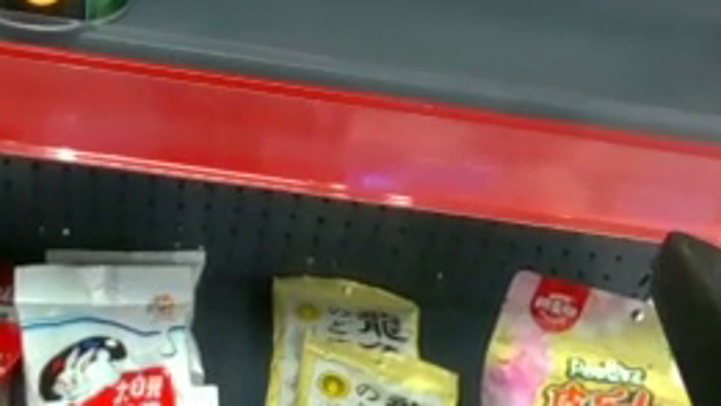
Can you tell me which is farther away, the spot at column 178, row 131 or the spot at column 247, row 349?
The spot at column 247, row 349
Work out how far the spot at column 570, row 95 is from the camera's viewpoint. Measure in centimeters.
Approx. 37.9 centimetres
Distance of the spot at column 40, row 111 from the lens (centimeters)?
Approx. 33.4 centimetres
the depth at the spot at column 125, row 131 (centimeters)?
Approx. 34.1 centimetres
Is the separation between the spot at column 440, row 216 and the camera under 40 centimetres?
No
